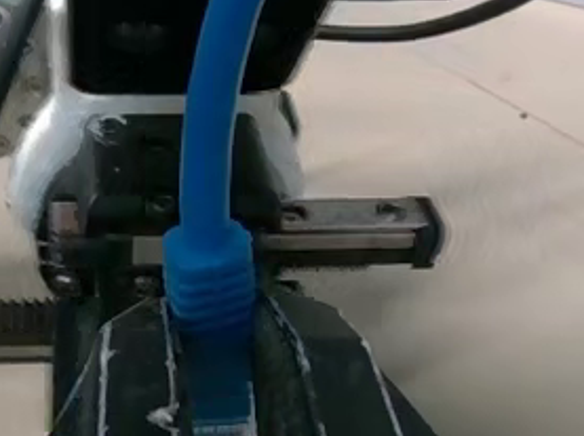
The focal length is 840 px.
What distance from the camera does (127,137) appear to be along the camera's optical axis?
0.16m

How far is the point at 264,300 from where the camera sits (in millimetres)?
92

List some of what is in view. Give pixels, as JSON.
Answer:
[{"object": "blue cable", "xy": [213, 293]}]

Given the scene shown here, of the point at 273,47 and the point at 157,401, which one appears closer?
the point at 157,401

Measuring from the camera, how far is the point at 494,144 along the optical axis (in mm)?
353

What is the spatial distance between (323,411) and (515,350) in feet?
0.61

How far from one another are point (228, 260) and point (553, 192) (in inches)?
9.88

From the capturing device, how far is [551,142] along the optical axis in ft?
1.15

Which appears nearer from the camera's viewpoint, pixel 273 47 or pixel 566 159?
pixel 273 47

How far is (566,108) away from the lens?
376 mm

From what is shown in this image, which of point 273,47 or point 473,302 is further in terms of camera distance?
point 473,302

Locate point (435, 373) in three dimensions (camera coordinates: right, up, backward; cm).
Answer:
(3.8, -4.3, -23.9)

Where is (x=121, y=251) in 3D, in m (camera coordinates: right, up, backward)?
(-0.031, -0.006, -0.149)

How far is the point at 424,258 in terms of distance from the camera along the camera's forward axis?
0.17m

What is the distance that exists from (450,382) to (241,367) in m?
0.15

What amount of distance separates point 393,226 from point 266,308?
76 mm

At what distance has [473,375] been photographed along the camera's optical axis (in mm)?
238

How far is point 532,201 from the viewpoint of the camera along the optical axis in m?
0.32
